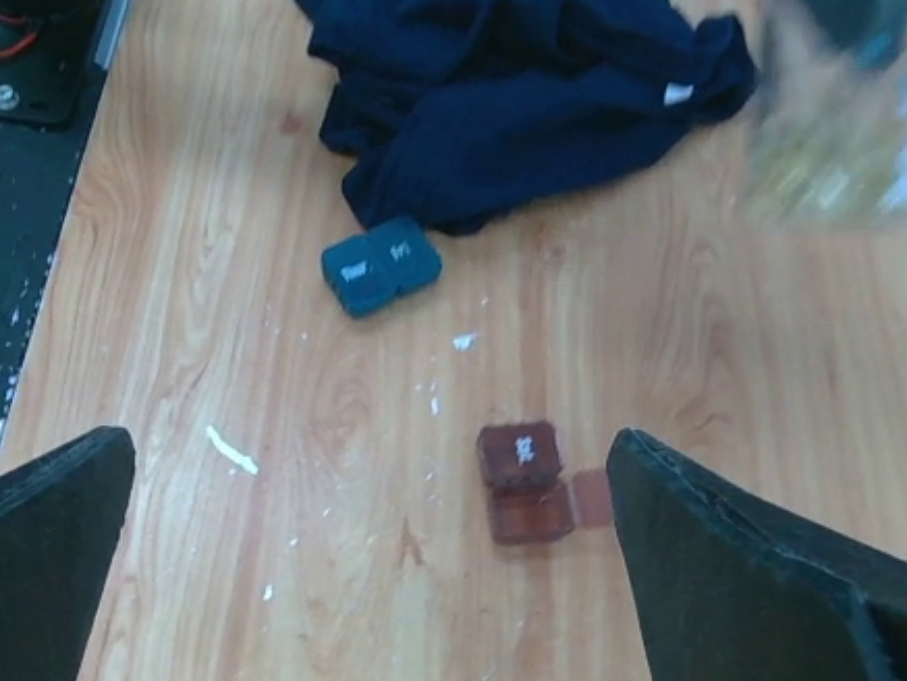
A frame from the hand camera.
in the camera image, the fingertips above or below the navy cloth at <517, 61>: below
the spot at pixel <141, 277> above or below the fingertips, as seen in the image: above
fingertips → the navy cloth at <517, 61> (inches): 14.8
